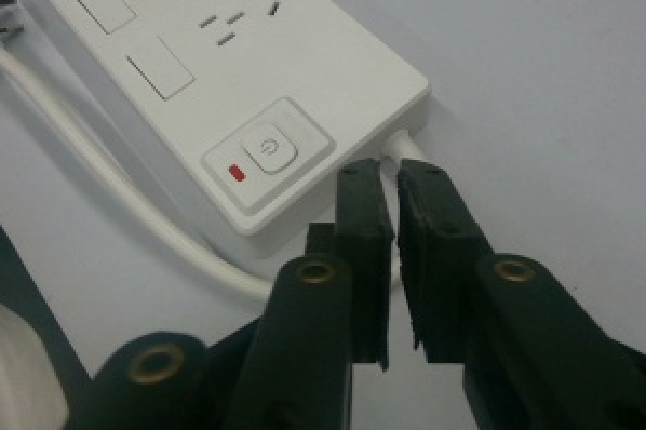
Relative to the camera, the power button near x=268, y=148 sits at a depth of 6.1 in.
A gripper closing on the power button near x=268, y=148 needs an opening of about 0.5 in.
